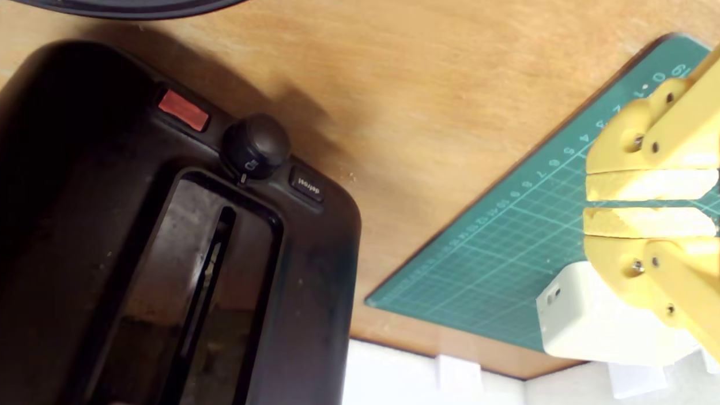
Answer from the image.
Camera distance of the spot at (100, 233)? Tell me briefly. The camera is 7.9 in from the spot at (100, 233).
Does the spot at (98, 282) lie beyond 13 in of the camera? Reply YES or NO. NO
How far off is the spot at (651, 61) from whoever took this picture? Tell me briefly. It's roughly 10.1 in from the lens.
What's the depth to the spot at (663, 43)? Tell me briefly. Approximately 9.7 in.
Would you say the spot at (216, 94) is behind the spot at (628, 83), depth-wise, from the camera's view? Reply YES or NO. YES
